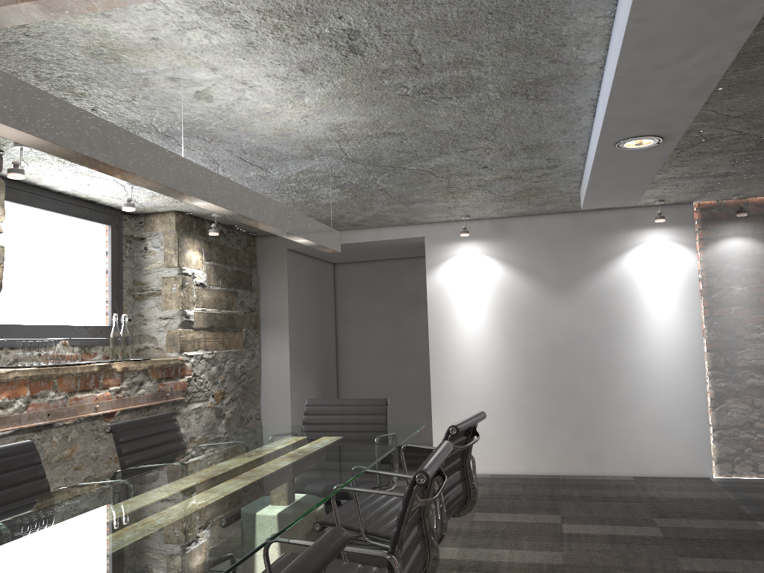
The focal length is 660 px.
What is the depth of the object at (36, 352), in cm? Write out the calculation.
Edges: (16, 354), (56, 352)
Actual span: about 21.6 cm
Span in pixels = sqrt((56 - 16)^2 + (354 - 352)^2) = 40 px
Distance from the camera = focal length * actual span / span in pixels = 660 * 21.6 / 40 = 356.4 cm
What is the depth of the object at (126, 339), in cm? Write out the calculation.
Edges: (125, 314), (126, 359)
Actual span: about 29.8 cm
Span in pixels = sqrt((126 - 125)^2 + (359 - 314)^2) = 45 px
Distance from the camera = focal length * actual span / span in pixels = 660 * 29.8 / 45 = 437.1 cm
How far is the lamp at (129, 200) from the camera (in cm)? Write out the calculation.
Edges: (128, 184), (128, 212)
Actual span: about 17.2 cm
Span in pixels = 212 - 184 = 28 px
Distance from the camera = focal length * actual span / span in pixels = 660 * 17.2 / 28 = 405.4 cm
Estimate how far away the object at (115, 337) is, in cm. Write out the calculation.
Edges: (115, 313), (115, 360)
Actual span: about 30.0 cm
Span in pixels = 360 - 313 = 47 px
Distance from the camera = focal length * actual span / span in pixels = 660 * 30.0 / 47 = 421.3 cm
